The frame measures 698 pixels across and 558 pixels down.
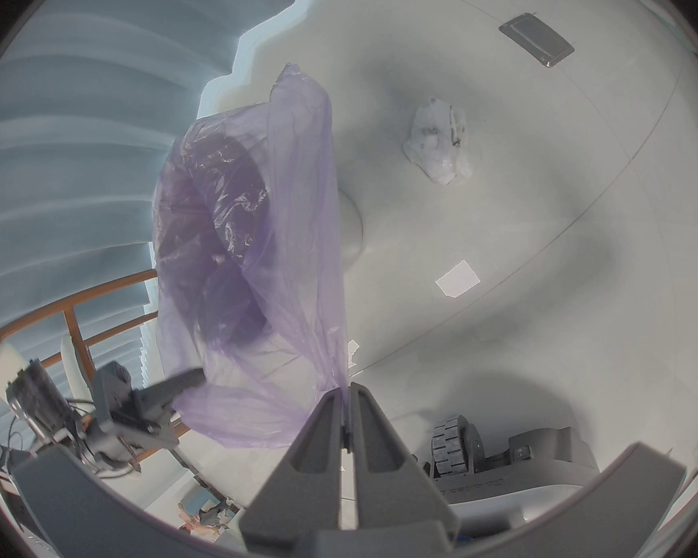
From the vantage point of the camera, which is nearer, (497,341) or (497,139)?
(497,139)

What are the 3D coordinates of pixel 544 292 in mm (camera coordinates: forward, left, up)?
(262, -317, -20)

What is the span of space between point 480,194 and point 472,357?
27.6 centimetres

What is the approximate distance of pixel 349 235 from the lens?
0.363 metres

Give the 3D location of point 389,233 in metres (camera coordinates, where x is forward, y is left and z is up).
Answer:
(0.340, -0.068, 0.076)

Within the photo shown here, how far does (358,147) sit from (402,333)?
336mm

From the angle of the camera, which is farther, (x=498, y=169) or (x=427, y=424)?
(x=427, y=424)

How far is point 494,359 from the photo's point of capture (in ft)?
1.036

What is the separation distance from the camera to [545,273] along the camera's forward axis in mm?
257

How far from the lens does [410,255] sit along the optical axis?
33.5cm

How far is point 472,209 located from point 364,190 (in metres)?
0.176

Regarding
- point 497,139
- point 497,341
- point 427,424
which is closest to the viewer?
point 497,139

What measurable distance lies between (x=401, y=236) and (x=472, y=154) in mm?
174

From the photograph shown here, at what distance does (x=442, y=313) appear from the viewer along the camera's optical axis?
13.19 inches

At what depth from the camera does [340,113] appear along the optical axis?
318mm

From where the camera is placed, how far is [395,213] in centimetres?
33.0

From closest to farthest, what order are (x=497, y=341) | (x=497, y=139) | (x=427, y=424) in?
(x=497, y=139) < (x=497, y=341) < (x=427, y=424)

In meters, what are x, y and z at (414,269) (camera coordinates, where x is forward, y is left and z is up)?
(0.338, -0.108, 0.016)

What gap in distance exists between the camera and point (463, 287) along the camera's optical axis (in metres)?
0.314

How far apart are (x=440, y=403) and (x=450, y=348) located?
140mm

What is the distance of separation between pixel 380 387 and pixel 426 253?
0.967 ft

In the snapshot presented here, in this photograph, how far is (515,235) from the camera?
265 mm

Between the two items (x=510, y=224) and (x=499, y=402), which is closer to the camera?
(x=510, y=224)
